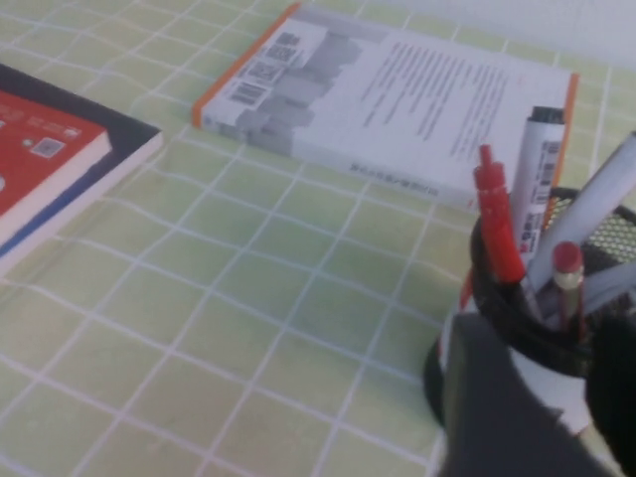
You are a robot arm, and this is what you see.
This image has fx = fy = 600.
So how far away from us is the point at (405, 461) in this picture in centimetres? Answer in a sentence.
The point at (405, 461) is at a depth of 28.1 cm.
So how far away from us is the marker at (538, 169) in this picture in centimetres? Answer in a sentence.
The marker at (538, 169) is at a depth of 24.8 cm.
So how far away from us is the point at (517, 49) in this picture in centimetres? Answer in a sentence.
The point at (517, 49) is at a depth of 56.1 cm.
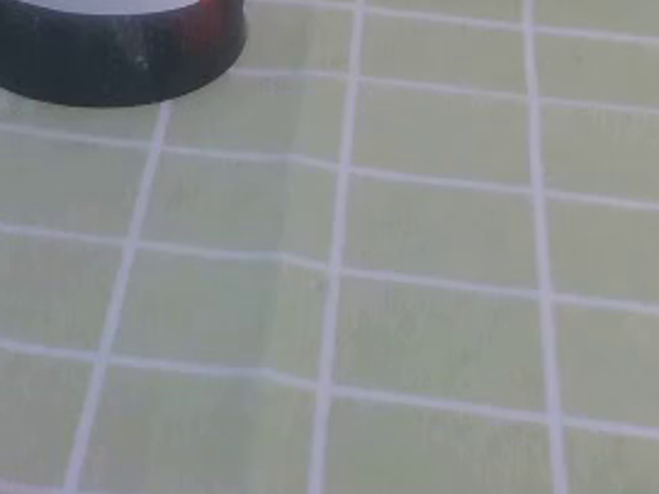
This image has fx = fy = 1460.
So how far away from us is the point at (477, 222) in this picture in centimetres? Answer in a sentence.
The point at (477, 222) is at a depth of 35.9 cm.
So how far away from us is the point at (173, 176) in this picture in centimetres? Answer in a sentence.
The point at (173, 176) is at a depth of 36.0 cm.
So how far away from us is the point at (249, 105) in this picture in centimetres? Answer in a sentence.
The point at (249, 105) is at a depth of 38.8 cm.
